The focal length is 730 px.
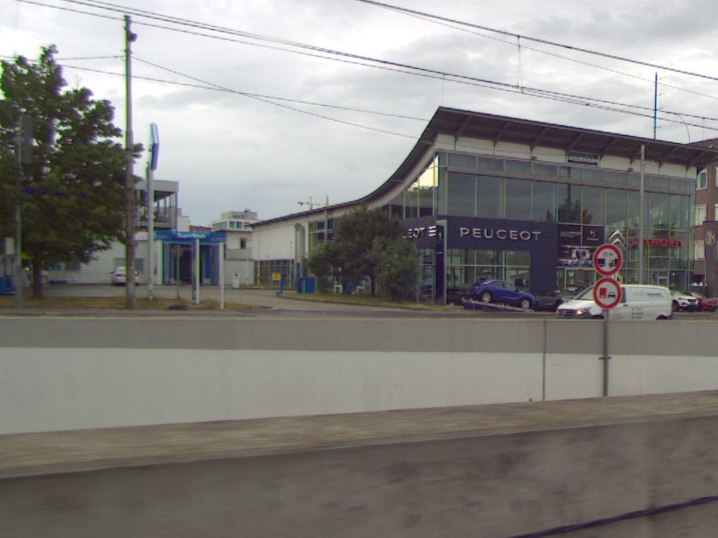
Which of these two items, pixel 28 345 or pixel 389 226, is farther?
pixel 389 226

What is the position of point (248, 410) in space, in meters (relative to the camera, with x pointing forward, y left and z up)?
(11.27, 1.58, -2.02)

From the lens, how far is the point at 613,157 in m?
52.2

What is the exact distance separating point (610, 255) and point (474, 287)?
2987 centimetres

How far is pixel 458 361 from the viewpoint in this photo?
12.4 meters

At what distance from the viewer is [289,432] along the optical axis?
1148 cm

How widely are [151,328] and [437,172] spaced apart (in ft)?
123

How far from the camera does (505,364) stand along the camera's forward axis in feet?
41.8

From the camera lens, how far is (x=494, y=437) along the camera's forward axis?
485 inches

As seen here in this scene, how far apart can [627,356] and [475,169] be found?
1373 inches

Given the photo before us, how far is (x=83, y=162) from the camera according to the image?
114ft

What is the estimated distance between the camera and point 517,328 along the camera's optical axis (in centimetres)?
1284

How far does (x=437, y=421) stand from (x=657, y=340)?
16.7 feet

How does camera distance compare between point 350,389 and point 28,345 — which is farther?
point 350,389

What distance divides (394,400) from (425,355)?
2.86ft

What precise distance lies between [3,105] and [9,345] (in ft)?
85.4

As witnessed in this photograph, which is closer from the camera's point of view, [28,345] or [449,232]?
[28,345]

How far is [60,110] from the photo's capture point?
113 feet

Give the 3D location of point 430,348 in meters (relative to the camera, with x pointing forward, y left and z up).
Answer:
(12.29, -1.22, -1.29)

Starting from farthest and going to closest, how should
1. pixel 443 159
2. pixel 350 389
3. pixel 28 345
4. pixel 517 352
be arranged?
pixel 443 159 > pixel 517 352 > pixel 350 389 > pixel 28 345

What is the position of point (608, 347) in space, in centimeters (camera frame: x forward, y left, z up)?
(1346, -476, -145)

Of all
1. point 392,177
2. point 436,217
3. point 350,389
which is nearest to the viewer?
point 350,389

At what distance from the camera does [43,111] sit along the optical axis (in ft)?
119
